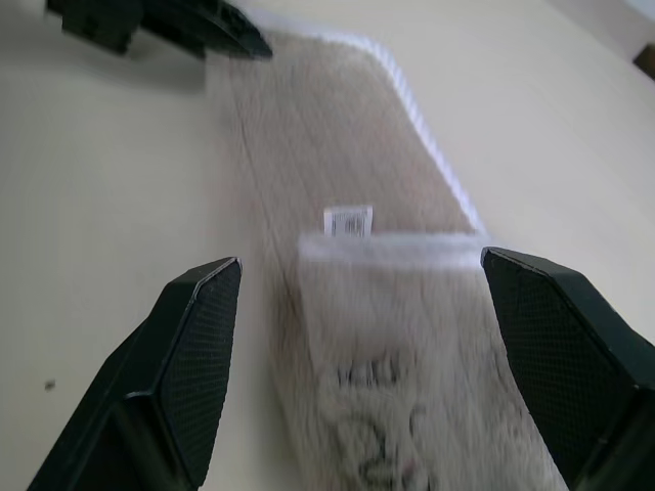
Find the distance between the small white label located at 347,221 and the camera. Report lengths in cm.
16.4 cm or so.
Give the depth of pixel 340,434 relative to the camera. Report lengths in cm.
10.5 cm.
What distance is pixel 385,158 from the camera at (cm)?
The camera is 20.1 cm from pixel 385,158.
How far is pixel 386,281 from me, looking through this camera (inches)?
Estimated at 5.4 in.
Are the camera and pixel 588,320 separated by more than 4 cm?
Yes
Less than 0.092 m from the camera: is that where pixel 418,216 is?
No
